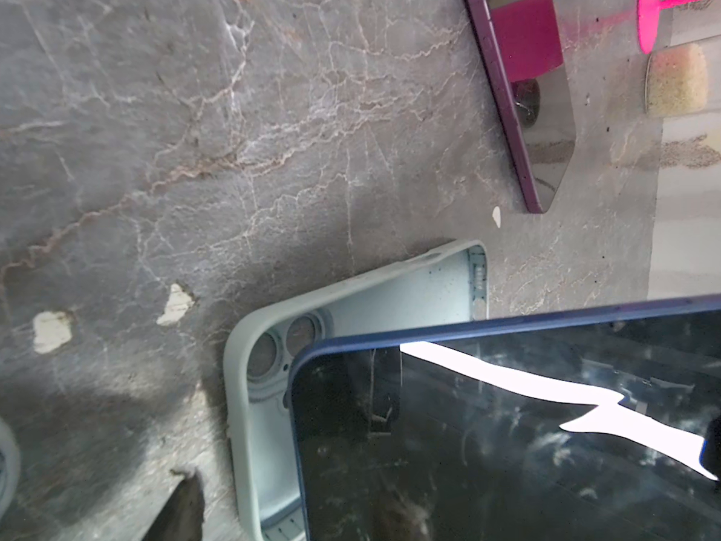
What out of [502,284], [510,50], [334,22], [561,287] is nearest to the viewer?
[334,22]

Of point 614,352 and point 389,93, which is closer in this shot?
point 614,352

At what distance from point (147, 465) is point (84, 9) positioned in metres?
0.11

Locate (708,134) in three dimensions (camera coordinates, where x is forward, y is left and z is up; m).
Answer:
(0.604, -0.432, 0.162)

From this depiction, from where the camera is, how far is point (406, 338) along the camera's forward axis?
10.8 centimetres

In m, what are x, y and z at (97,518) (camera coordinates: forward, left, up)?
(0.092, 0.066, -0.058)

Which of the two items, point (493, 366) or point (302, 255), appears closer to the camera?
point (493, 366)

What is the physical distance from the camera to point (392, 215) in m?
0.17

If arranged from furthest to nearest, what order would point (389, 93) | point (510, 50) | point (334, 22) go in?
1. point (510, 50)
2. point (389, 93)
3. point (334, 22)

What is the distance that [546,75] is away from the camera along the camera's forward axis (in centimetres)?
25.2

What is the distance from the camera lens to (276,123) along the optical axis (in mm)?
123

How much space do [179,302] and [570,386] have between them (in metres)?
0.10

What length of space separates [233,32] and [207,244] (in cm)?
5.6

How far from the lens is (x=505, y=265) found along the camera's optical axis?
0.843 feet

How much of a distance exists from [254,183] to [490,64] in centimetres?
15.0

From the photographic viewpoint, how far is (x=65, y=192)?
8.0cm

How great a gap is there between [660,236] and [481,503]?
644 millimetres

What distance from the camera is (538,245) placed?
0.29 meters

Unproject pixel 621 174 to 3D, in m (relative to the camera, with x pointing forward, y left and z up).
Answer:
(0.428, -0.236, 0.084)

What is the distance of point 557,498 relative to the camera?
0.12 meters

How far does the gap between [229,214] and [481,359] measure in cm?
7.7

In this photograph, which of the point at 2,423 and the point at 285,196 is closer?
the point at 2,423

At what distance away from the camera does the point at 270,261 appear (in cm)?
12.6
